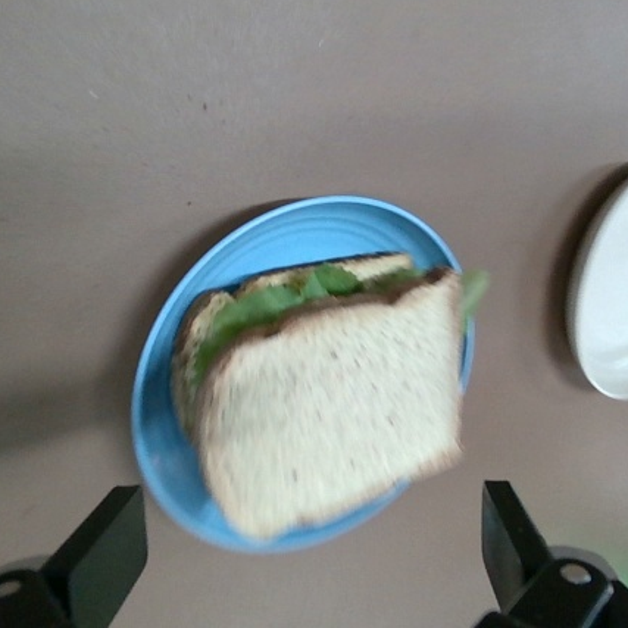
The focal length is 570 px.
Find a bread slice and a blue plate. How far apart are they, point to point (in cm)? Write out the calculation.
Bread slice: pixel (330, 406), depth ≈ 26.7 cm
Blue plate: pixel (324, 227), depth ≈ 30.1 cm
Gap across the image ≈ 8.7 cm
Depth gap = 30.1 - 26.7 = 3.4 cm
Distance = √(gap across the image² + depth gap²) = √(8.7² + 3.4²) = 9.3 cm
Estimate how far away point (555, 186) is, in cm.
40.0
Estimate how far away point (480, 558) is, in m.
0.470
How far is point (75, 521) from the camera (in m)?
0.283
